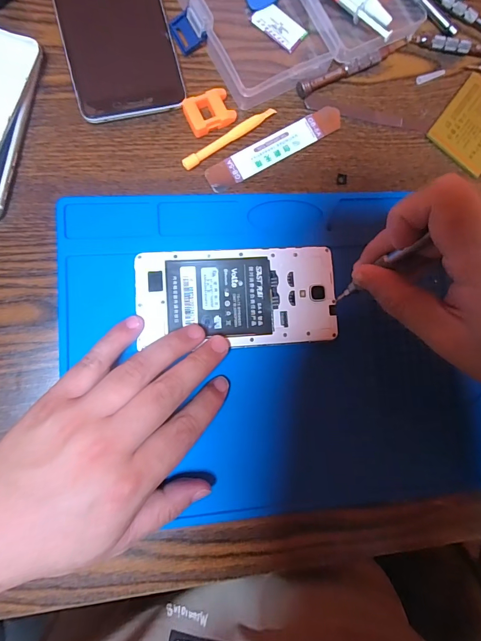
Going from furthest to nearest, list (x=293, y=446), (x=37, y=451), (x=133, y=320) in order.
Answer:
(x=293, y=446)
(x=133, y=320)
(x=37, y=451)

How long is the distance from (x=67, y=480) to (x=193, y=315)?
0.119 metres

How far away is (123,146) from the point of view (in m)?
0.259

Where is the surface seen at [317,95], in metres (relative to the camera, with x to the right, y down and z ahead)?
(0.062, -0.181, 0.277)

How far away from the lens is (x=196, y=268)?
0.255 metres

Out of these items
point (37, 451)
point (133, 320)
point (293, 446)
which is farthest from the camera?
point (293, 446)

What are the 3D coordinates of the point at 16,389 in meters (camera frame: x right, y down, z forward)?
(-0.148, 0.045, 0.246)

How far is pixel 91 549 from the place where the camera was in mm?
206

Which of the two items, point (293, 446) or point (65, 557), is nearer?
point (65, 557)

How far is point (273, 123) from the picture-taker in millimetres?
271

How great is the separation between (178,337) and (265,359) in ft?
0.226

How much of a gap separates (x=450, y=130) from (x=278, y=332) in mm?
219

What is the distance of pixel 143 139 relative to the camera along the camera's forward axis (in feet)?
0.855

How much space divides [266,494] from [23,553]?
0.479 ft

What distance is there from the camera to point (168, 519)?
0.236 metres

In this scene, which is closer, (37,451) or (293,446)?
(37,451)

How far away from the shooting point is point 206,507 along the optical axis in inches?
9.93

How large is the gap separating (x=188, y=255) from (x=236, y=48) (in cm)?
17.2

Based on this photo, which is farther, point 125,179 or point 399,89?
point 399,89

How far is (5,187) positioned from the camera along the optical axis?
24.3 cm

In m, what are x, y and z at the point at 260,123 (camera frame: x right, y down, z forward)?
(0.015, -0.152, 0.269)

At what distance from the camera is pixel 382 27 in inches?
10.43

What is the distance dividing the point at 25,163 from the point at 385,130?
0.900ft
